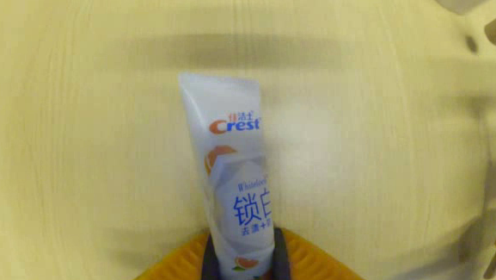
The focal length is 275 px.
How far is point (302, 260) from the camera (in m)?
0.11
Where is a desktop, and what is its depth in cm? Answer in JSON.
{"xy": [57, 138], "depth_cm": 14.8}
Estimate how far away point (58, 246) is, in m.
0.13
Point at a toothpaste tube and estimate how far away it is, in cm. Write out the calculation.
Pixel: (231, 172)
Endpoints: (206, 209), (270, 196)
Apparent size = sqrt((270 - 206)^2 + (209 - 196)^2) = 65 px
Real size: about 2.7 cm
Depth = focal length * real size / apparent size = 275 * 2.7 / 65 = 11.4 cm
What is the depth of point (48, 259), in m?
0.13
